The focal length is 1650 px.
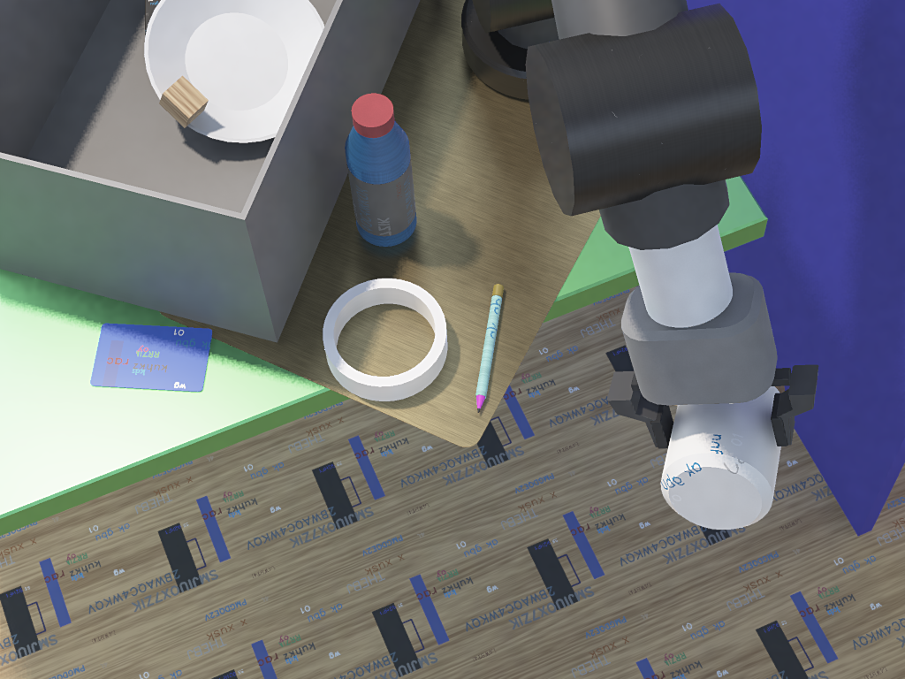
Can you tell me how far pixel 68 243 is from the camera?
121.7cm

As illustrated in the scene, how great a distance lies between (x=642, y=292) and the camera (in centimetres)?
98.6

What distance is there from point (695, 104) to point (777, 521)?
133.4 cm

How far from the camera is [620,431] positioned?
2189 millimetres

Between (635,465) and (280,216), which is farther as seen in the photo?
(635,465)

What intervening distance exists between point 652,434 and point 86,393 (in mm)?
437

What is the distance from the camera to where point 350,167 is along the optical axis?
1215 mm

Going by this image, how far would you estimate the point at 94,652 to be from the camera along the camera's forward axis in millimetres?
2067

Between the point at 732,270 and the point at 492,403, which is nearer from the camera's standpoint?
the point at 492,403

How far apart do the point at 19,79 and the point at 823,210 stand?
0.926 metres

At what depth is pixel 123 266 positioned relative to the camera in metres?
1.222

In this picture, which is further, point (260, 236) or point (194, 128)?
point (194, 128)

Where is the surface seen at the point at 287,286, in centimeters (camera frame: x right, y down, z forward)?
(-12.4, -4.0, 124.1)

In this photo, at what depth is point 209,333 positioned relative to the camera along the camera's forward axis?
1257mm

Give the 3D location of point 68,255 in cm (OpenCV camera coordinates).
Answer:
(-28.7, -6.3, 123.5)

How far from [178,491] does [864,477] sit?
0.879 metres

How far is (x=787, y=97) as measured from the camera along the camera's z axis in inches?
71.27
